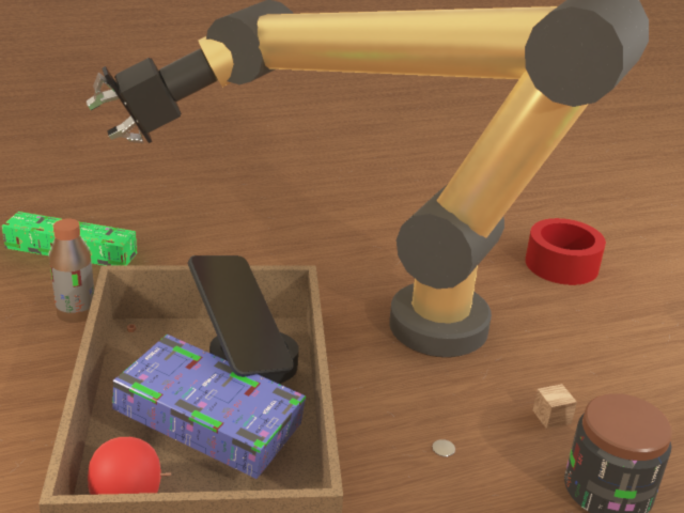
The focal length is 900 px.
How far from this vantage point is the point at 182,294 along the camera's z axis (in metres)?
1.105

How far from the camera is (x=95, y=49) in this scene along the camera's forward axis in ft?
6.419

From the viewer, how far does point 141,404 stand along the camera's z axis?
2.939 feet

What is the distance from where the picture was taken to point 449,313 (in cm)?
108.4

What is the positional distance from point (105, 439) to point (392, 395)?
31.9cm

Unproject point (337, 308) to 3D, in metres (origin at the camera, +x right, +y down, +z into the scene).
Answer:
(-0.006, 0.067, 1.166)

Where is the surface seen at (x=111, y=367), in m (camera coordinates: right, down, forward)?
(-0.266, 0.128, 1.035)

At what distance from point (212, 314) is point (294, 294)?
0.595 feet

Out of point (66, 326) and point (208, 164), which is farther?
point (208, 164)

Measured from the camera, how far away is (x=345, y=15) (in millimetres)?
1111

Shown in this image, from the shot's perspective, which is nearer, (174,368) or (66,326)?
(174,368)

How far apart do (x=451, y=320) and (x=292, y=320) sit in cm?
20.1

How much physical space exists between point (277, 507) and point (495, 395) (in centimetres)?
34.3

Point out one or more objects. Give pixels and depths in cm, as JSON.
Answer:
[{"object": "box", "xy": [97, 238], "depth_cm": 121.1}, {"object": "phone", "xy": [239, 315], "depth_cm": 97.5}, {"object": "block", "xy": [555, 406], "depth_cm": 97.5}]

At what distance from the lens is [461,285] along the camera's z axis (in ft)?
3.499

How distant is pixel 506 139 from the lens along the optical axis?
94.0 centimetres

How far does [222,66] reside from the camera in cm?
124.9

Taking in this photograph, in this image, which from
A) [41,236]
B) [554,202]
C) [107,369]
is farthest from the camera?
[554,202]
